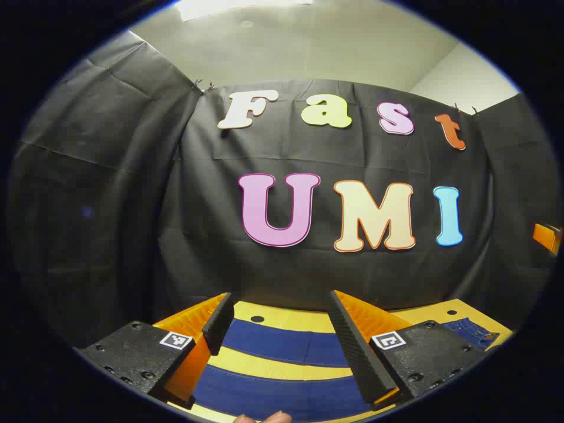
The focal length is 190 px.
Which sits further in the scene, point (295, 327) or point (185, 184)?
point (185, 184)

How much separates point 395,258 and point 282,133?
724mm

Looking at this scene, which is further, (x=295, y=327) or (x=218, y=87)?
(x=218, y=87)

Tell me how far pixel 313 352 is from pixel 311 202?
1.857ft

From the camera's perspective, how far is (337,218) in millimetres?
655

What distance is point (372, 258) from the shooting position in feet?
1.959

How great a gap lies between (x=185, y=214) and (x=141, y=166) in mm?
319

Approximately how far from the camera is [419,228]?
58.9cm

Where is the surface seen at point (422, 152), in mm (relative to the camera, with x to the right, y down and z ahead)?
(636, -309, 642)

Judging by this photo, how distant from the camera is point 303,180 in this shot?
68.4 cm

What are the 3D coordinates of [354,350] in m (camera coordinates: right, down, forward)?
(0.039, 0.084, 0.069)

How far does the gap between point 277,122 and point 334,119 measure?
258mm

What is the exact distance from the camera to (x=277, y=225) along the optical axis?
26.83 inches

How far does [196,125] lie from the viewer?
0.775m

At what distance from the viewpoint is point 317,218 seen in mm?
663

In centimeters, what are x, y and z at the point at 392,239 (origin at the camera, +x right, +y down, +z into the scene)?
(40.4, 11.7, 59.9)

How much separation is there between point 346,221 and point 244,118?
2.220ft

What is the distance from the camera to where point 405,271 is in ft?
1.866

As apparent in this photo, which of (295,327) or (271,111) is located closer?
(295,327)

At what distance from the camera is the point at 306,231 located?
66.1cm

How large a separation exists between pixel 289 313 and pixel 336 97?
1132mm
